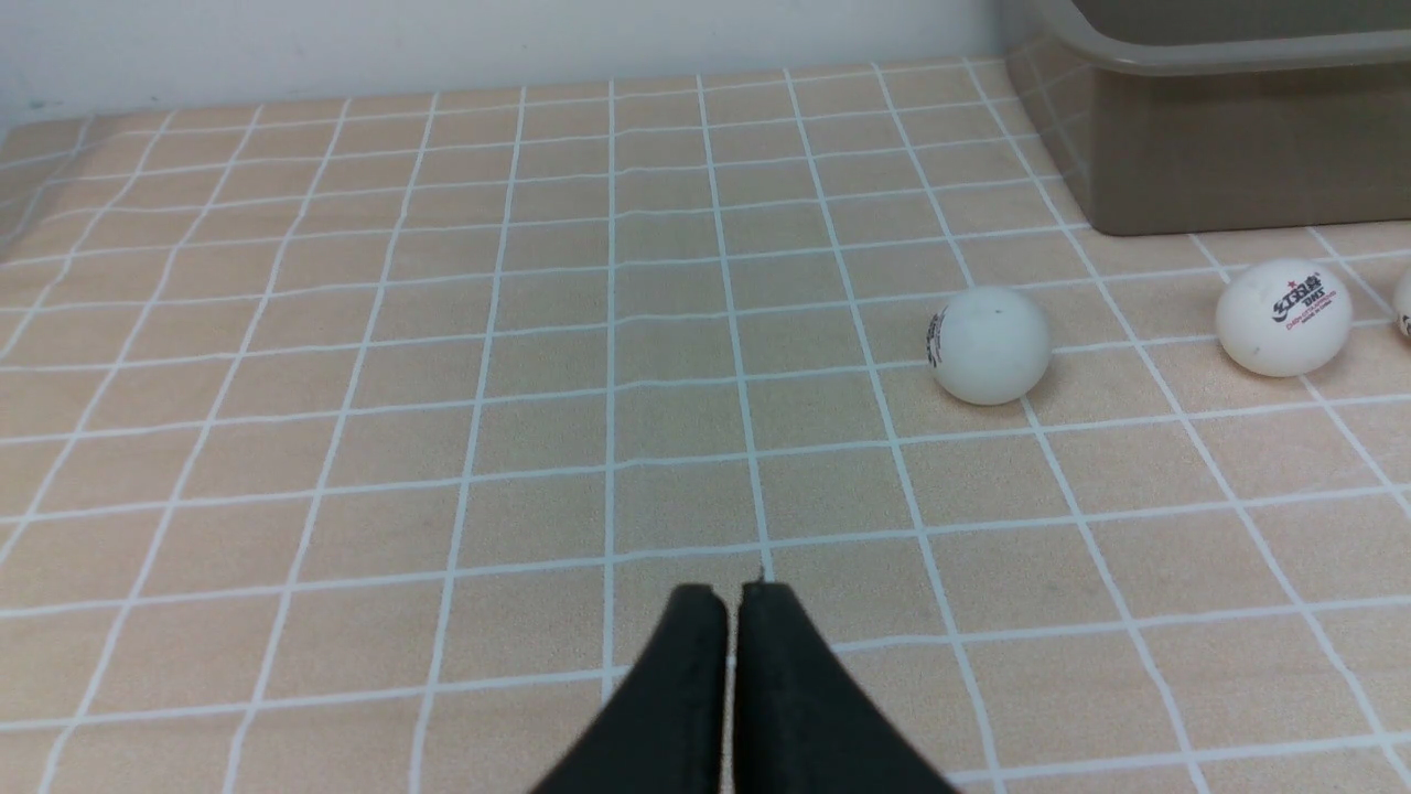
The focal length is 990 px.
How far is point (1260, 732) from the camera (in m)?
0.25
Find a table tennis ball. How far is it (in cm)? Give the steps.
Location: (987, 334)
Edges: (927, 346), (1051, 346)
Apparent span = 1051 - 927 = 124 px
Physical span ≈ 3.9 cm
Depth = focal length · physical span / apparent span = 990 · 3.9 / 124 = 31.1 cm
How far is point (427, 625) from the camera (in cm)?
29.0
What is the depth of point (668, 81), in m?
0.55
